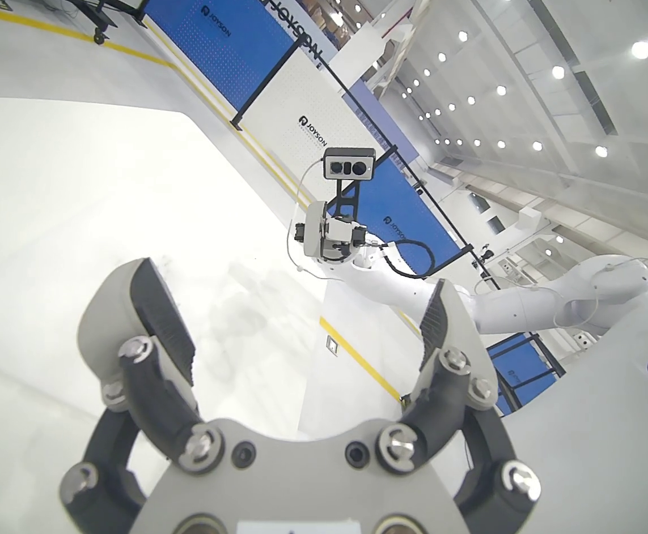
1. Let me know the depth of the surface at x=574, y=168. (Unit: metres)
4.609 m.
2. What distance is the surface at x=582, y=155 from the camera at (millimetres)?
4295 mm.
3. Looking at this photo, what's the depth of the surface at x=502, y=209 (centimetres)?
587.2 cm.
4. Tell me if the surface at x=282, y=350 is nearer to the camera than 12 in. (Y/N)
N.
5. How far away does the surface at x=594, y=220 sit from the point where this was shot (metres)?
4.643 m.
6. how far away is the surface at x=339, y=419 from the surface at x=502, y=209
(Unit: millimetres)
6019 mm.
